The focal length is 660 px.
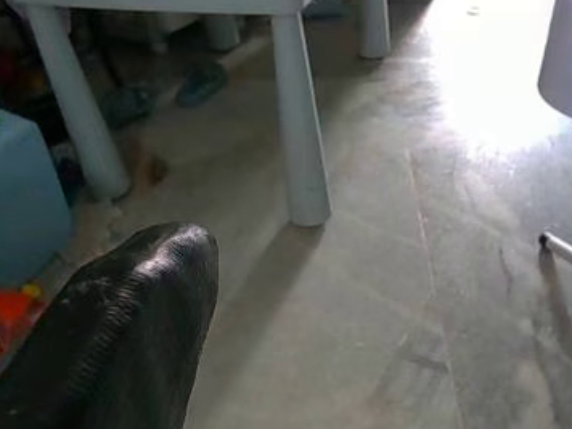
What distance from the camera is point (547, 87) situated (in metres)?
0.230

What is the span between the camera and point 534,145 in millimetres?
1308

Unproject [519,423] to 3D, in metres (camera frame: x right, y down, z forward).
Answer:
(0.324, 0.291, 0.865)

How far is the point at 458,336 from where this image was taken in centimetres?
98.0

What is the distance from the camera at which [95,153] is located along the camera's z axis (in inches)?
50.17

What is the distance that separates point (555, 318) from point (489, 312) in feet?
0.341

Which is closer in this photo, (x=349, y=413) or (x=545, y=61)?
(x=545, y=61)

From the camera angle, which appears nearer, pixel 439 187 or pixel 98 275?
pixel 98 275

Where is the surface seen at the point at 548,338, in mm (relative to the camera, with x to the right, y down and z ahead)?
(403, 191, 954)

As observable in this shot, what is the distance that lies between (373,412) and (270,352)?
0.188 m

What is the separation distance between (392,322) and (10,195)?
626 millimetres

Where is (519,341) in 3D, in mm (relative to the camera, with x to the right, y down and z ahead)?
(358, 195, 957)

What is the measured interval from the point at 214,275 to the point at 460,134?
1.325 m

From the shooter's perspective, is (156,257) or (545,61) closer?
(156,257)

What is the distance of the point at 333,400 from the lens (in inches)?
36.70

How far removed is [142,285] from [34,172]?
1103mm

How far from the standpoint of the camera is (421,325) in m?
1.005

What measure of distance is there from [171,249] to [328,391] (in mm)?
896

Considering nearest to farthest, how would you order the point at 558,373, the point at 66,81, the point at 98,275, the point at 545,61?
the point at 98,275
the point at 545,61
the point at 558,373
the point at 66,81

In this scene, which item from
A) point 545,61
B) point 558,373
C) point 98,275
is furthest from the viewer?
point 558,373

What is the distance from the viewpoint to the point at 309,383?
960mm

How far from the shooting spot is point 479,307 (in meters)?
1.016

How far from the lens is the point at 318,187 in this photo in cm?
115.2
